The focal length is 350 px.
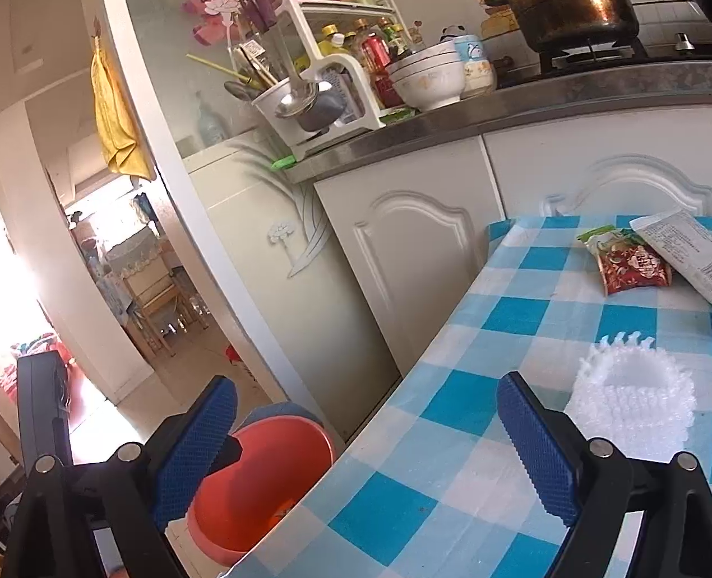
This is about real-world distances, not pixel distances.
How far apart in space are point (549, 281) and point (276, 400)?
0.827 m

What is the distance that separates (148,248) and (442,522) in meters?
2.502

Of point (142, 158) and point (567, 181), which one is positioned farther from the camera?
point (142, 158)

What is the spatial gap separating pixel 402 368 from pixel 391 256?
14.65 inches

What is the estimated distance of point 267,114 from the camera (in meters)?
0.598

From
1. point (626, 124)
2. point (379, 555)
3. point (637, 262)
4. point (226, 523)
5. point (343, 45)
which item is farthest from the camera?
point (343, 45)

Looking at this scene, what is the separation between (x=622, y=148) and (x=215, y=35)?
85.4 cm

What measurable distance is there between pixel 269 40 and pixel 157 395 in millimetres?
2104

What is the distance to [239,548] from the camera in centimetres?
34.7

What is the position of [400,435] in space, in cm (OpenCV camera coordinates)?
(3.3, 11.4, 24.9)

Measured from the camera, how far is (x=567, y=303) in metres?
0.290

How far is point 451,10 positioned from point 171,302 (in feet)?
8.500

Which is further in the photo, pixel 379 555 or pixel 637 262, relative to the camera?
pixel 637 262

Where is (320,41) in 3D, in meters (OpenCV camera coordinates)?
(-0.070, -0.456, 0.517)

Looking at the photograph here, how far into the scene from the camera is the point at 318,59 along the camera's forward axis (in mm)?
525

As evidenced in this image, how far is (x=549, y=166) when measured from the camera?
41.2 cm

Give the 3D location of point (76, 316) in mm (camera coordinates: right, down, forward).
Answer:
(-1941, 195, 1804)

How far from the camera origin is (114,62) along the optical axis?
47.4 centimetres

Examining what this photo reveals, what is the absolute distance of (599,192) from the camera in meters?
0.382

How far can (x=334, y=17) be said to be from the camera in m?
0.585

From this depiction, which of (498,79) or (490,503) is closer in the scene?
(490,503)

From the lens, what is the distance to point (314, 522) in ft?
0.668

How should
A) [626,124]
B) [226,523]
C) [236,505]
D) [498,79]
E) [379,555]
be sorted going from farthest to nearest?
1. [498,79]
2. [236,505]
3. [226,523]
4. [626,124]
5. [379,555]
